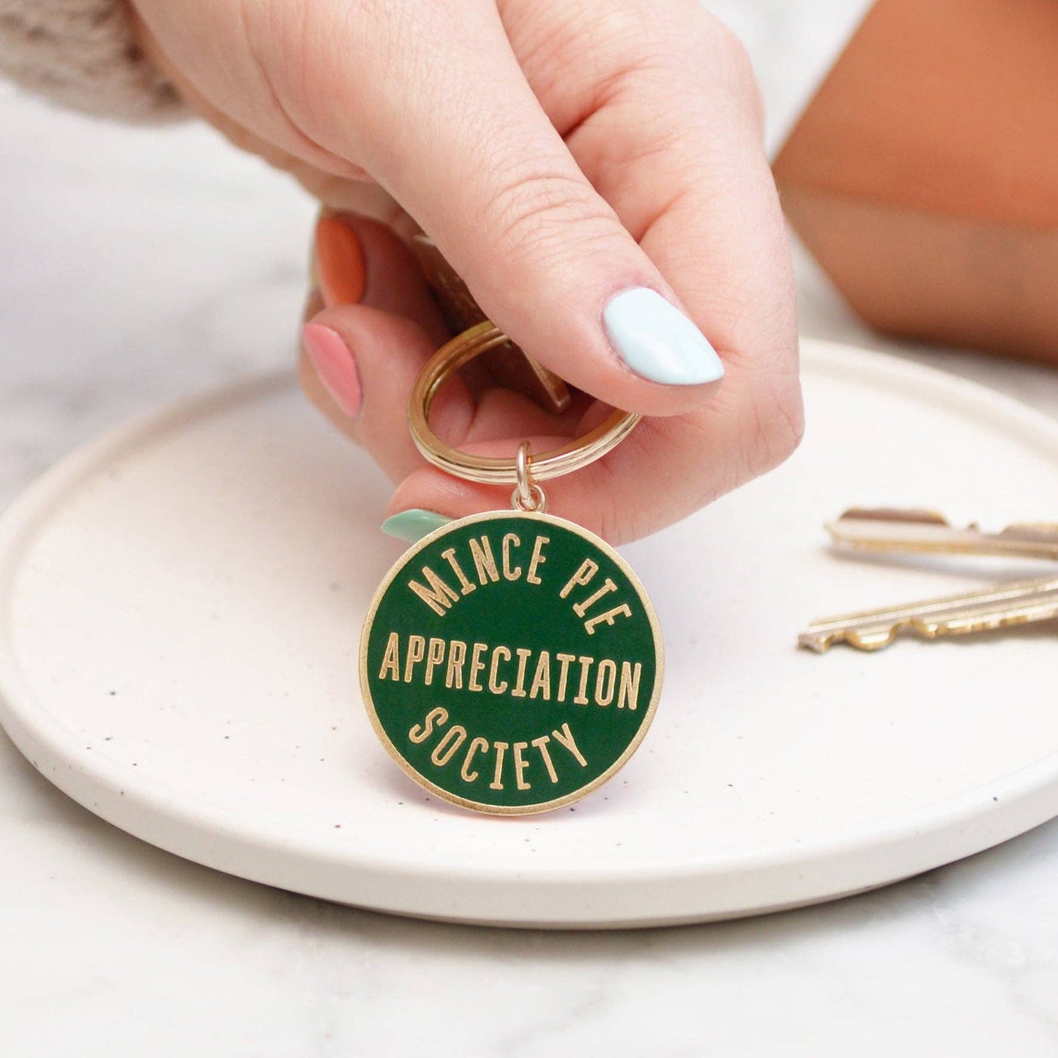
1. How wide is the gold split ring at pixel [494, 463] from the gripper's point of view?
0.026 m
2. the green enamel medallion at pixel [510, 661] how wide
Options: 0.012 m | 0.037 m | 0.021 m
0.037 m
3. What's the range from the camera to the green enamel medallion at pixel [510, 661]?
Options: 0.260 m | 0.749 m | 0.442 m
0.260 m
4. Where along the depth axis is the gold split ring at pixel [494, 463], counting from the camera?
Options: 0.415 m | 0.274 m
0.274 m
